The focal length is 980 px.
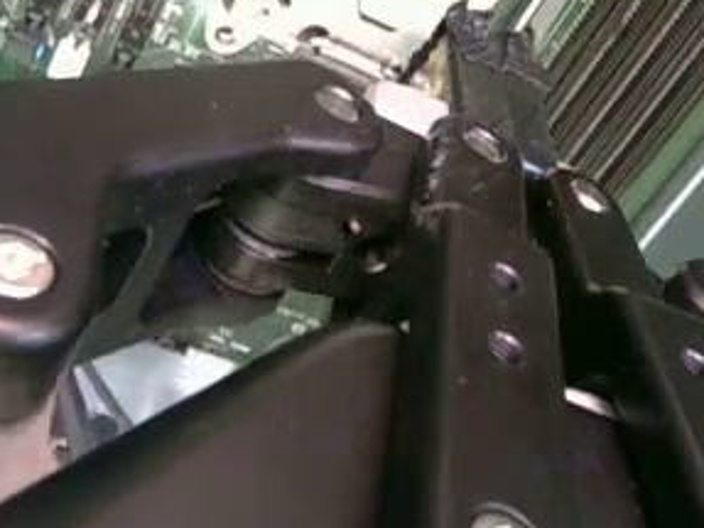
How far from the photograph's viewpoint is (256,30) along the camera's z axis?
22.0 cm

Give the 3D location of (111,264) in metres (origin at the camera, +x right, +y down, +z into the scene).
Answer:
(-0.023, 0.000, 0.096)

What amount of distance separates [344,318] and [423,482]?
4.6 centimetres

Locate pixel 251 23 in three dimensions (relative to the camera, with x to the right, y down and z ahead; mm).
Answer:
(-23, -55, 218)

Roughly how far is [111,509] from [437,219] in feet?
0.155

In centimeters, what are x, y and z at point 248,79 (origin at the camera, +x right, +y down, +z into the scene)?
(-1.1, -2.0, 10.7)

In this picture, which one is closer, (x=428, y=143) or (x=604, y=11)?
(x=428, y=143)

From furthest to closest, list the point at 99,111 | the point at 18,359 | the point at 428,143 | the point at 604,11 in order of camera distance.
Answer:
the point at 604,11 → the point at 428,143 → the point at 99,111 → the point at 18,359

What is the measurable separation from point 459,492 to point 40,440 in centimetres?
3.1

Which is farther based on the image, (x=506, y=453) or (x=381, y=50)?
(x=381, y=50)

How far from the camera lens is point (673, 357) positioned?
0.305 feet

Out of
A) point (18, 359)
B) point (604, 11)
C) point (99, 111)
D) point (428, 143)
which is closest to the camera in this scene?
point (18, 359)

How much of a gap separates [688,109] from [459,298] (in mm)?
171

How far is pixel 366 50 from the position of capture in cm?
22.2

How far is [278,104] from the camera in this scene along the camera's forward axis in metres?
0.106

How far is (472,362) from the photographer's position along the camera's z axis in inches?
3.15

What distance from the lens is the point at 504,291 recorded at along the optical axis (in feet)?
0.299

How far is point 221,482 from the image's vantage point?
0.069 metres

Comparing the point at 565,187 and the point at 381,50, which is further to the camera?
the point at 381,50

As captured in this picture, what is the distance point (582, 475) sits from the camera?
0.085 meters

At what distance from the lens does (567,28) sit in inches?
8.80

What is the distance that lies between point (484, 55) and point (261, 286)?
0.063 m

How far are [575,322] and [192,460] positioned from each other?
0.168 feet
